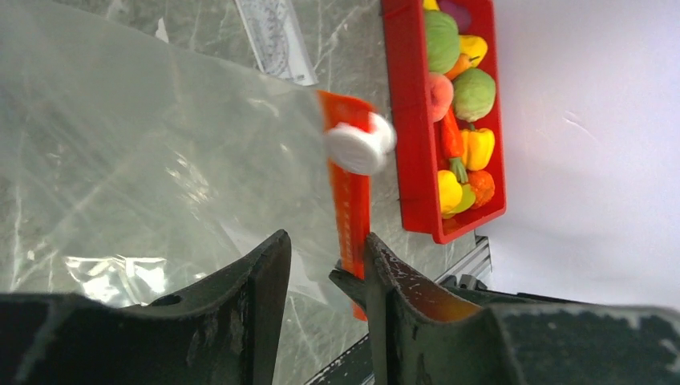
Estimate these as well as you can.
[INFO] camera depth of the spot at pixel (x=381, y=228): 55.4 centimeters
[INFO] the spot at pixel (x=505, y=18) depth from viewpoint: 69.3 centimeters
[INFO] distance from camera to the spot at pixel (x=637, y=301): 65.8 centimeters
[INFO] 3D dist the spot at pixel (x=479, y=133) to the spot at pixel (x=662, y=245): 37.5 centimeters
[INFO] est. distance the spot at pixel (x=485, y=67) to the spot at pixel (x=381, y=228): 41.4 centimeters
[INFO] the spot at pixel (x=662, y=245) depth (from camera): 61.2 centimeters
